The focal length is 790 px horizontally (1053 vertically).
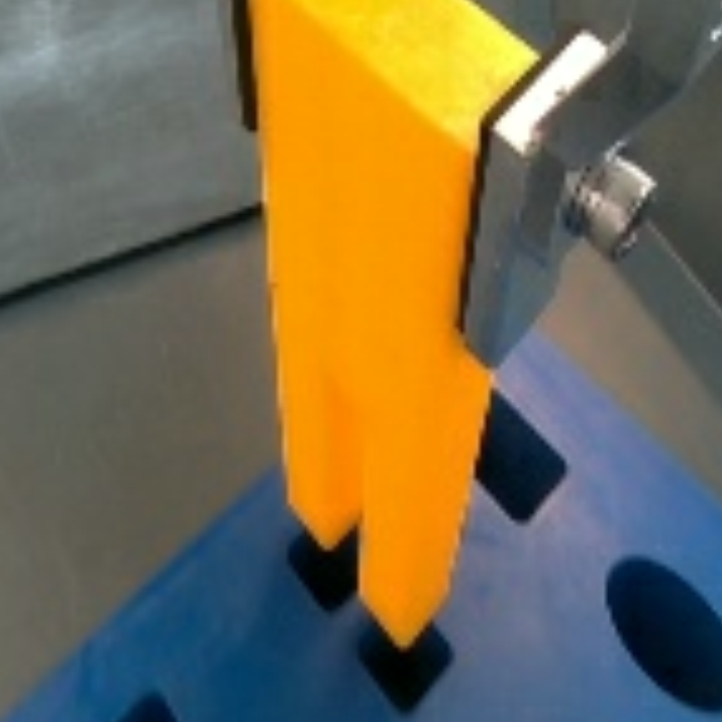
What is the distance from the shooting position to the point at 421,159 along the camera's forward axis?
4.82 inches

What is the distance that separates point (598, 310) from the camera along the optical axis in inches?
15.19

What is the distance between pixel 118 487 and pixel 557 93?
0.256 metres

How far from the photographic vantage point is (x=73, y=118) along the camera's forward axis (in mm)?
367

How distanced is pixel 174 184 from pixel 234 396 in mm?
93

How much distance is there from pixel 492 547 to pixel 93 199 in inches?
8.98

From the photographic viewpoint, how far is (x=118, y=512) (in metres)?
0.315

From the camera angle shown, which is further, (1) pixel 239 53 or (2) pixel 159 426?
(2) pixel 159 426

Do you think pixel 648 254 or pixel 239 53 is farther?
pixel 648 254

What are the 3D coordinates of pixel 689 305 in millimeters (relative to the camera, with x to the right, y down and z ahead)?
(162, -21, 390)

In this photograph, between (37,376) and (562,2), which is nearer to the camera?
(37,376)

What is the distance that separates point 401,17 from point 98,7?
29.0cm

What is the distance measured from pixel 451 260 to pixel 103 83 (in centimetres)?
29.1

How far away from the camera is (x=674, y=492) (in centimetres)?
27.6

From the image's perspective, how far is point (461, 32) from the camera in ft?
0.412

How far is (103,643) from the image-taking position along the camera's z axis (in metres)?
0.237

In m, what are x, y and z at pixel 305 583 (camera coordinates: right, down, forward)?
(-0.019, 0.057, 0.270)

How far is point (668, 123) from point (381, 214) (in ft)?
1.037

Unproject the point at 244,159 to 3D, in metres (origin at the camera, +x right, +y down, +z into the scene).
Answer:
(-0.059, -0.077, 0.396)

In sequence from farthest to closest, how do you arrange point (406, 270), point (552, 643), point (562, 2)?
point (562, 2) > point (552, 643) > point (406, 270)

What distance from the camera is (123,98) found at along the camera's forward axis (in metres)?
0.375

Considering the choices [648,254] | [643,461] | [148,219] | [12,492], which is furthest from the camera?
[648,254]

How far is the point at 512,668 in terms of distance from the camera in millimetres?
241
